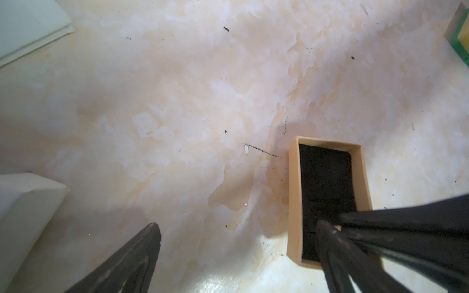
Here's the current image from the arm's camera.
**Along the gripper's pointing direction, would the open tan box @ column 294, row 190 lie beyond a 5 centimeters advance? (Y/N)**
N

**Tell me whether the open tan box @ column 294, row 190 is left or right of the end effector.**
Right

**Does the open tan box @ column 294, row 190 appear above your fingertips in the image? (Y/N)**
Y

